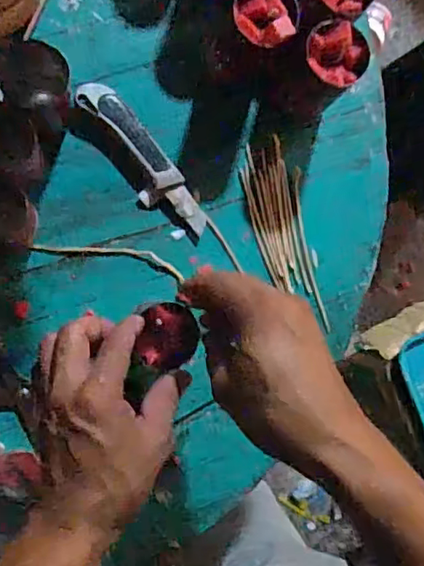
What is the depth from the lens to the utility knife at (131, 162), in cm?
52.4
